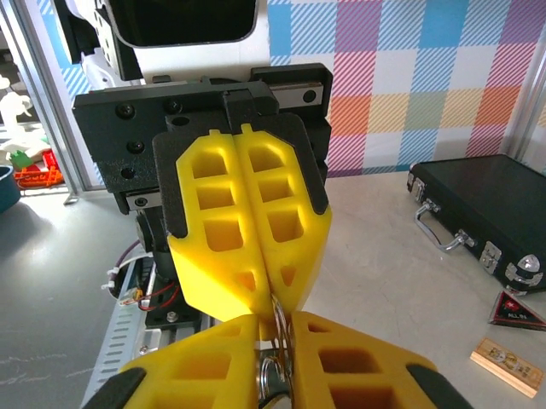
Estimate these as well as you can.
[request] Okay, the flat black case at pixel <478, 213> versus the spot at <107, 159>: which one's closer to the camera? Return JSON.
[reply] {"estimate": "spot at <107, 159>"}
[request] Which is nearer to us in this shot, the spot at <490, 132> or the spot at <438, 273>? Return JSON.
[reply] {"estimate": "spot at <438, 273>"}
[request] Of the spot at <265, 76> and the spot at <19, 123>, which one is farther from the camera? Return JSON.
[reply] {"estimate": "spot at <19, 123>"}
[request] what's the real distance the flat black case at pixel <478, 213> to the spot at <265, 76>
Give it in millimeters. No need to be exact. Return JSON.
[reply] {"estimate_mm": 466}
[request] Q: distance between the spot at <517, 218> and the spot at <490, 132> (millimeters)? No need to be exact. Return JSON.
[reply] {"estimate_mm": 423}
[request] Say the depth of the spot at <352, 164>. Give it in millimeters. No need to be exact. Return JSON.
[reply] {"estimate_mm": 804}
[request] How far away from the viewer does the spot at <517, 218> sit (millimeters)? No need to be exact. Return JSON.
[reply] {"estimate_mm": 476}
